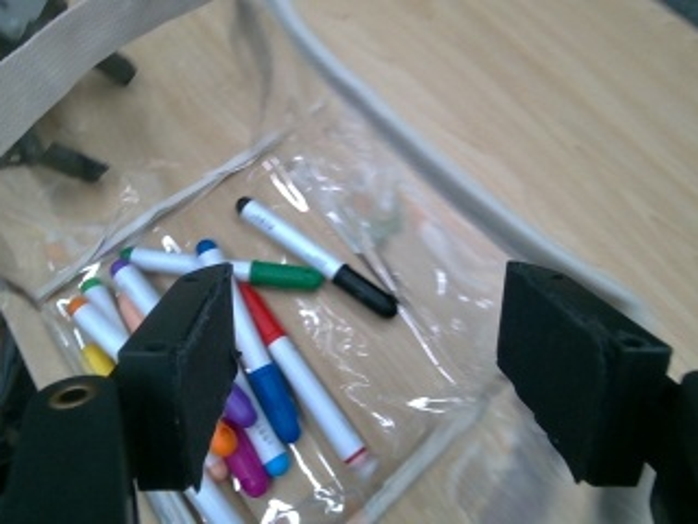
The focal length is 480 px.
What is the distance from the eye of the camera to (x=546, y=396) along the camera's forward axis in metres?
0.087

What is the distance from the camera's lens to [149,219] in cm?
33.0

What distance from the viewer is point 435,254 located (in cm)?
33.7

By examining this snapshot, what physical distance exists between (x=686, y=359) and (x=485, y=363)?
0.132m

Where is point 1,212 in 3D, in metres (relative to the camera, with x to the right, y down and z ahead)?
(-0.253, -0.036, 0.331)

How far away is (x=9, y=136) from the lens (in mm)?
191

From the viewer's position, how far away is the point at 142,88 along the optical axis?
38.5 centimetres

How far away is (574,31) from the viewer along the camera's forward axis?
1.418 feet

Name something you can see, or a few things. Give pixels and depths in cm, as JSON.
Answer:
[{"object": "markers", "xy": [289, 274], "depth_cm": 31.0}]

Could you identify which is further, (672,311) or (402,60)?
(402,60)

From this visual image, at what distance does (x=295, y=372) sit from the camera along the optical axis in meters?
0.283

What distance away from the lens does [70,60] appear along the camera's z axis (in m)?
0.208

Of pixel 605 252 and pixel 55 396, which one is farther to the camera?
pixel 605 252

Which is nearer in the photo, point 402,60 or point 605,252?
point 605,252

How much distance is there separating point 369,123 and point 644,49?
26.0cm

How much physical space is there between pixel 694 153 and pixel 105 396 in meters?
0.455

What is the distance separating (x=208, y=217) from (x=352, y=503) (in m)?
0.210

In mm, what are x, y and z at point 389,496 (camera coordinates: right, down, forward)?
(23, 133, 270)
